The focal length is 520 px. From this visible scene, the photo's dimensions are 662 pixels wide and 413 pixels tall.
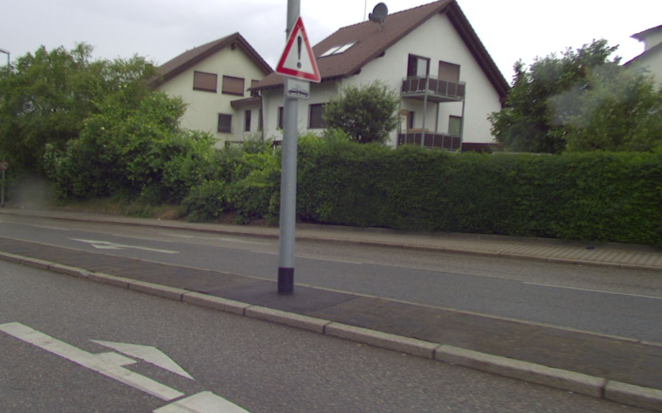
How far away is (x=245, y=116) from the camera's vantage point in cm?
3964

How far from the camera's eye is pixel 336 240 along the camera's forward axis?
1474 cm

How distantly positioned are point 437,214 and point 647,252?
489 centimetres

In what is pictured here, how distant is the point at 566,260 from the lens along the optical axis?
11.4m

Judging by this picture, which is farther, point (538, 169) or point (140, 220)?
point (140, 220)

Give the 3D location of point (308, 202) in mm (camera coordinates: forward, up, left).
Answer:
(17467, 127, 768)

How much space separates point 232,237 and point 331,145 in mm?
4473

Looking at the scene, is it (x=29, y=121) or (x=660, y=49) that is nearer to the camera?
(x=660, y=49)

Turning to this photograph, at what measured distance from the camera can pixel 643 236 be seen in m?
12.4

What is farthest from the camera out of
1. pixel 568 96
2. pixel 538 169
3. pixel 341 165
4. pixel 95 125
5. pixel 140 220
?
pixel 95 125

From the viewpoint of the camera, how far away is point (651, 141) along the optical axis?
1410 centimetres

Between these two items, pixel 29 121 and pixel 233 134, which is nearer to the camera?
pixel 29 121

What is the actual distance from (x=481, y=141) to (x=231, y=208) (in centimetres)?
1975

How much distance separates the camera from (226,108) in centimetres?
3976

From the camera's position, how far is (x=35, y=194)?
30.9 meters

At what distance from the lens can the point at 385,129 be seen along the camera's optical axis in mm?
21270

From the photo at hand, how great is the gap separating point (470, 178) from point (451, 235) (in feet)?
5.38

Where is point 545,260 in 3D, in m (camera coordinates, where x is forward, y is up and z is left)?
(11.60, -1.09, -4.47)

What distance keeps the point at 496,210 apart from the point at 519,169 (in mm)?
1146

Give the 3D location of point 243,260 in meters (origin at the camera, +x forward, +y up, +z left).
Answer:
(10.51, -1.06, 1.78)

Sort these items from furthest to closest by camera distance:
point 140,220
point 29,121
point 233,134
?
point 233,134 > point 29,121 > point 140,220

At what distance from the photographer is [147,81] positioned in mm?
27895

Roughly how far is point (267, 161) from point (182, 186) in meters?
4.18
